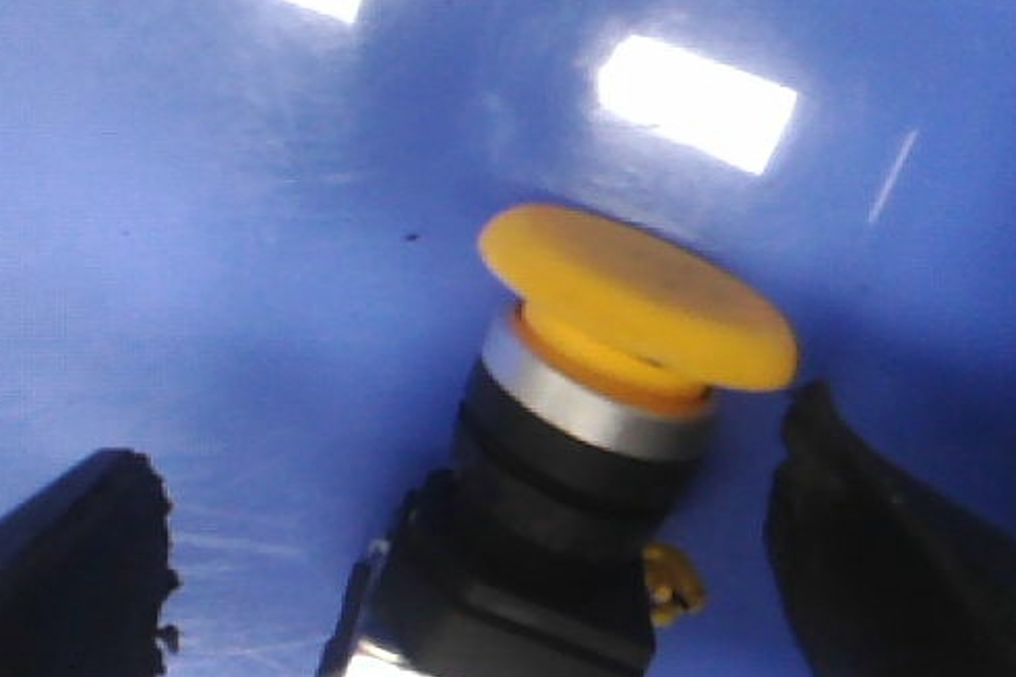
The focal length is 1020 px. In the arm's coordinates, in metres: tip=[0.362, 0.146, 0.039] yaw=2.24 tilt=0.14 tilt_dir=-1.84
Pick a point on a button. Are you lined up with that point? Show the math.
Button: pixel (580, 487)
Where the gripper would land: (466, 548)
Gap right in the image ≈ 0.013 m
Gap up in the image ≈ 0.010 m
Image right, in the arm's axes = (cos(yaw), sin(yaw)) = (cos(2.24), sin(2.24)) = (-0.620, 0.784)
Image up, in the arm's axes = (-sin(yaw), cos(yaw)) = (-0.784, -0.620)
Move = gap right × image right + gap up × image up = 0.013 × (-0.620, 0.784) + 0.010 × (-0.784, -0.620) = (-0.016, 0.004) m
Target = tip + move = (0.362, 0.146) + (-0.016, 0.004) = (0.346, 0.150) m
Distance to move = √((-0.016)² + 0.004²) = 0.016 m
Lined up (within 0.02 m)? 0.016 < 0.02, so yes
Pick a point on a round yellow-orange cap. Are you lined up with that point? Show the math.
Round yellow-orange cap: pixel (632, 297)
Where the gripper would land: (466, 548)
Gap right in the image ≈ 0.017 m
Gap up in the image ≈ 0.031 m
Image right, in the arm's axes = (cos(yaw), sin(yaw)) = (cos(2.24), sin(2.24)) = (-0.620, 0.784)
Image up, in the arm's axes = (-sin(yaw), cos(yaw)) = (-0.784, -0.620)
Move = gap right × image right + gap up × image up = 0.017 × (-0.620, 0.784) + 0.031 × (-0.784, -0.620) = (-0.035, -0.006) m
Target = tip + move = (0.362, 0.146) + (-0.035, -0.006) = (0.327, 0.140) m
Distance to move = √((-0.035)² + (-0.006)²) = 0.036 m
Lined up (within 0.02 m)? 0.036 ≥ 0.02, so no
